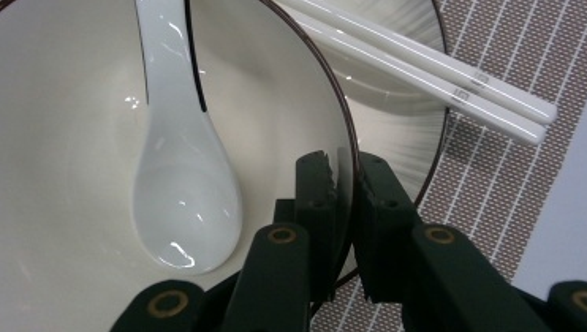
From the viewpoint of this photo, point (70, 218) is 130mm away.
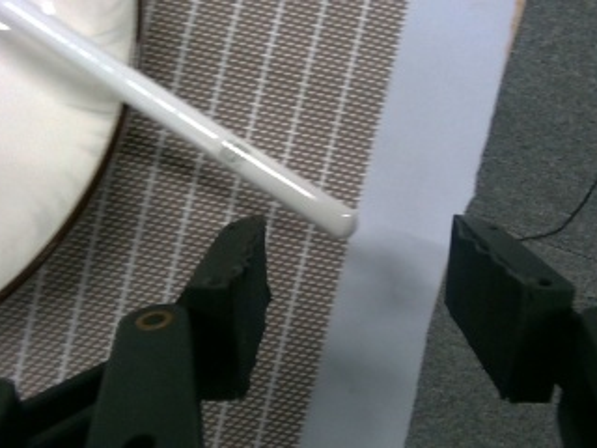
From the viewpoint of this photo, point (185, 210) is 127mm away.
